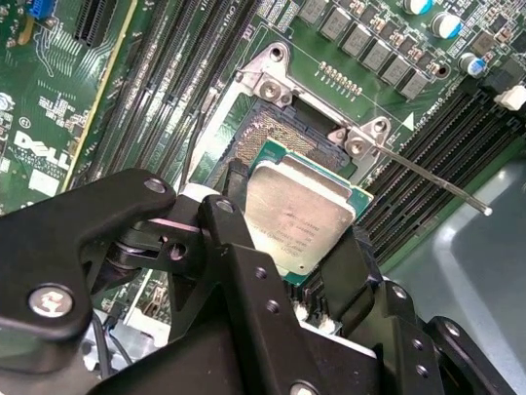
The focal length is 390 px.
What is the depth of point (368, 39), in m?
0.151
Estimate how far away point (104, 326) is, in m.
0.232
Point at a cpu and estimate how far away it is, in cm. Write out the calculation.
Position in the image: (297, 208)
Edges: (247, 185), (336, 242)
Size in pixels = √((336 − 247)² + (242 − 185)²) = 106 px
Actual size ≈ 4.2 cm
Depth = focal length × actual size / size in pixels = 390 × 4.2 / 106 = 15.5 cm
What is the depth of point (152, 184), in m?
0.107
